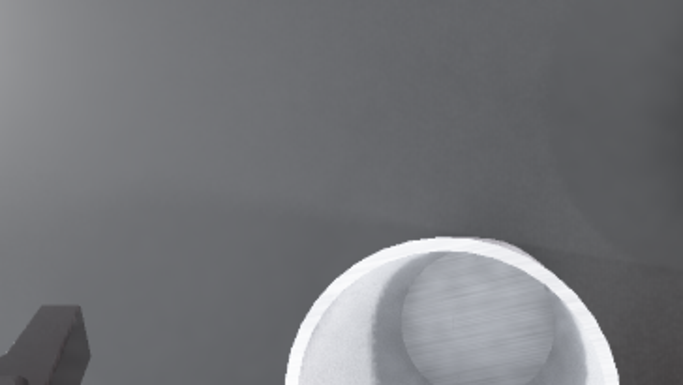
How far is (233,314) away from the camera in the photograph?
34.7 centimetres

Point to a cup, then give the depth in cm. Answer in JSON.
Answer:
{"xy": [458, 357], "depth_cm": 32.8}

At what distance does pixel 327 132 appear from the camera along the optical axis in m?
0.34

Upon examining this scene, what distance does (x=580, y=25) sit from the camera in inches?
12.48

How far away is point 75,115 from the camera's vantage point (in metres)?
0.35

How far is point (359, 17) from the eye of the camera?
33.0 cm

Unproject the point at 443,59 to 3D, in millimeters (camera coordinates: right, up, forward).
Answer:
(32, 41, 326)

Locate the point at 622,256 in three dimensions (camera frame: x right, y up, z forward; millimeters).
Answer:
(86, -20, 320)

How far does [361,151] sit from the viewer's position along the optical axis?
334 millimetres

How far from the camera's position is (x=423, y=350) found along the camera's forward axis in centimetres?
33.1

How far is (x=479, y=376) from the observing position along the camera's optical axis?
0.33 m
